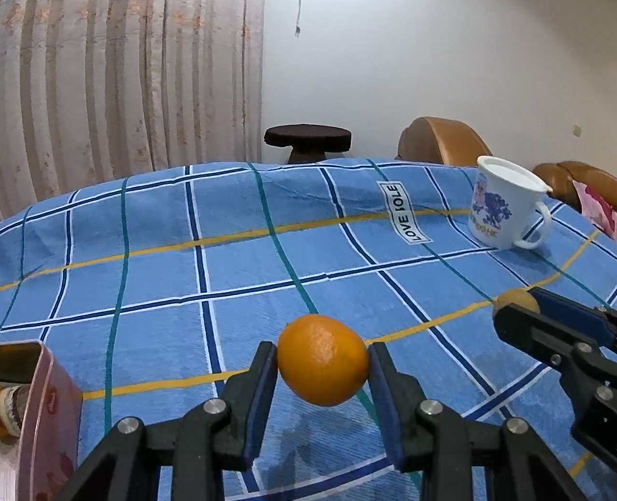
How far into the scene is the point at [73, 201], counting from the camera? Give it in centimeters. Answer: Around 26.7 cm.
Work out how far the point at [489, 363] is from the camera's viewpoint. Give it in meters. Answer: 0.168 m, roughly.
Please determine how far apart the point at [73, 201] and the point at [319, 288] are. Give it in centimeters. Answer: The distance is about 30.4 cm.
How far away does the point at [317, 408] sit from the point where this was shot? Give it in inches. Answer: It's about 5.8 in away.
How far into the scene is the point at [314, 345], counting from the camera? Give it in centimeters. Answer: 10.7 cm, roughly.
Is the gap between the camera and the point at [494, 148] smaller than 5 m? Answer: Yes
